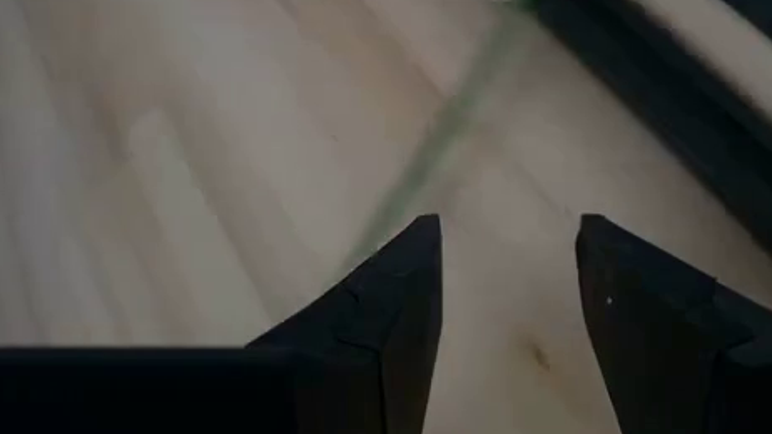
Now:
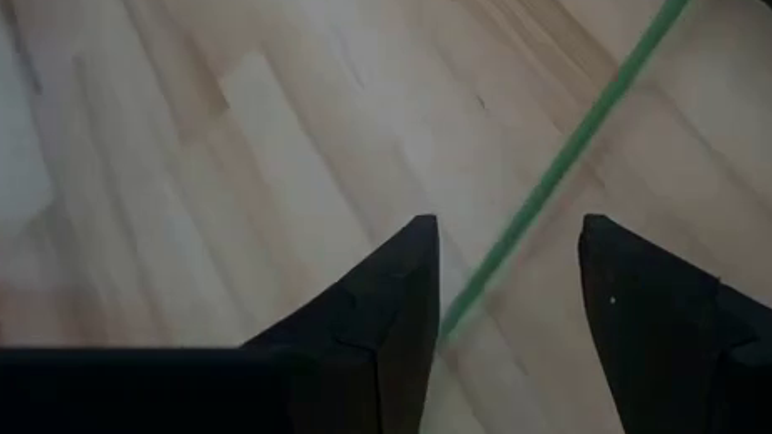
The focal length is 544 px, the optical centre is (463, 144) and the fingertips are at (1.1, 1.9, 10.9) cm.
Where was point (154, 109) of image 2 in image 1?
[62, 162]
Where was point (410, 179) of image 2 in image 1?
[282, 215]
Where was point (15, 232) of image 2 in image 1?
out of view
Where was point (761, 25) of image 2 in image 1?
[564, 71]
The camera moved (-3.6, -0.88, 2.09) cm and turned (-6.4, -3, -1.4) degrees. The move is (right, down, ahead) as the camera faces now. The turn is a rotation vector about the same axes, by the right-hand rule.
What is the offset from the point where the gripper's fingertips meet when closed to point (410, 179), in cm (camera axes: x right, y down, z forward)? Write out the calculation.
In image 1: (282, 215)
Lens distortion: small
With the camera's turn undone = (282, 215) rotated by (6.4, 3, 1.4) degrees = (314, 149)
Shift in x = 314 - 410 = -96 px
Pixels from centre = 314 - 463 = -149 px
Depth = (focal length * move right - pixels from centre * move ahead) / shift = (544 * (-3.6) - (-149) * 2.09) / (-96) = (-1958.4 - (-311.41)) / (-96) = -1646.99 / (-96) = 17.2 cm
Right of the camera = (x - centre x) * depth / focal length = (410 - 463) * 17.2 / 544 = -1.7 cm
Down from the camera = (y - centre y) * depth / focal length = (179 - 144) * 17.2 / 544 = 1.1 cm
Offset = (right, down, depth) - fingertips = (-1.7, 1.1, 17.2) - (1.1, 1.9, 10.9) = (-2.8, -0.8, 6.3) cm
Would the fingertips close on that exact spot? no
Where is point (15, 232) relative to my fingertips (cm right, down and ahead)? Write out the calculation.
In image 1: out of view, so can't triangulate
Depth ~ 24.4 cm
Right of the camera ~ -20.4 cm
Down from the camera ~ 4.0 cm
Offset = (right, down, depth) - fingertips = (-20.4, 4.0, 24.4) - (1.1, 1.9, 10.9) = (-21.5, 2.1, 13.5) cm
Would the fingertips close on that exact spot? no
